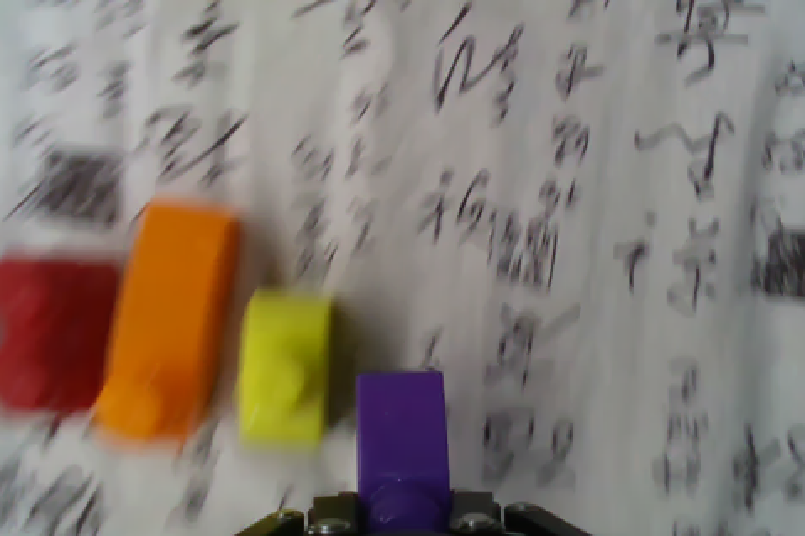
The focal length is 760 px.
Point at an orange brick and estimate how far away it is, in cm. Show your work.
Pixel: (178, 276)
Opposite edges: (145, 441), (195, 205)
Span in pixels = √((195 − 145)² + (441 − 205)²) = 241 px
Physical span ≈ 9.0 cm
Distance from the camera = focal length × physical span ÷ span in pixels = 760 × 9.0 ÷ 241 = 28.4 cm
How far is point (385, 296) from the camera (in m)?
0.318
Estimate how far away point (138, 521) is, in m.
0.318
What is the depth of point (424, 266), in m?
0.318
